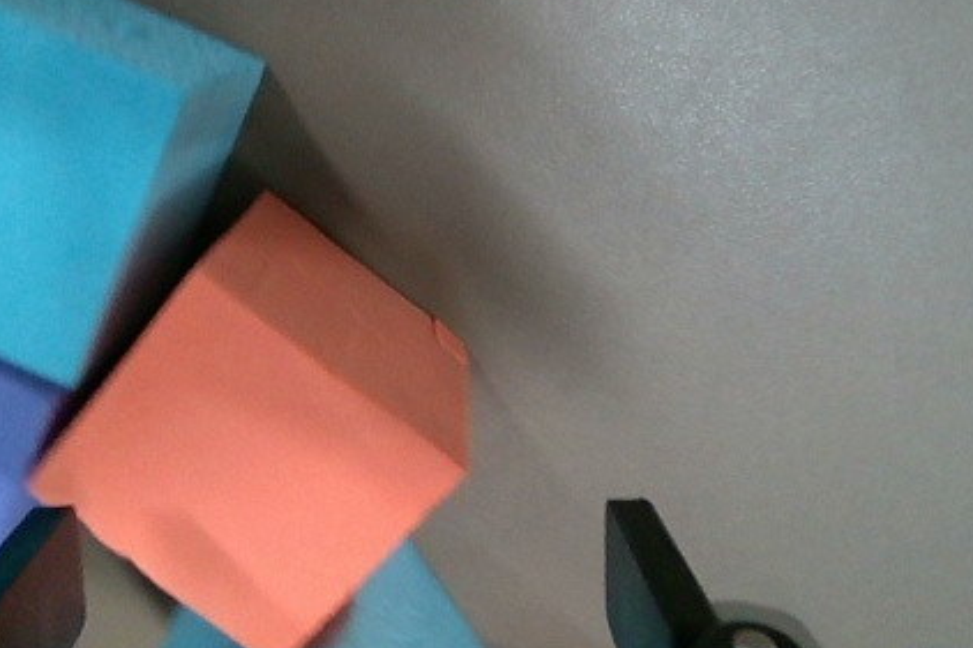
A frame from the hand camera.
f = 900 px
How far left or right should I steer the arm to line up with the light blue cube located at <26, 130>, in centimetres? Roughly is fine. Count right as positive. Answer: -5
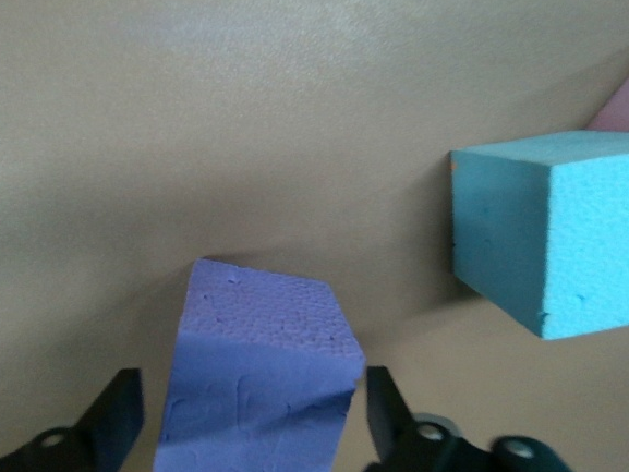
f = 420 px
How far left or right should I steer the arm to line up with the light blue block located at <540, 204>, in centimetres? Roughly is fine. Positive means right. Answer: 9
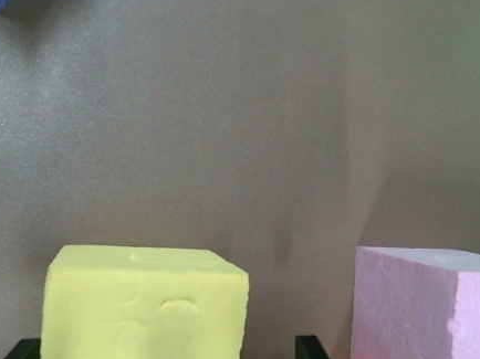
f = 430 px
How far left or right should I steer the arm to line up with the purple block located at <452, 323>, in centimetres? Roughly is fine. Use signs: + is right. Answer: 10
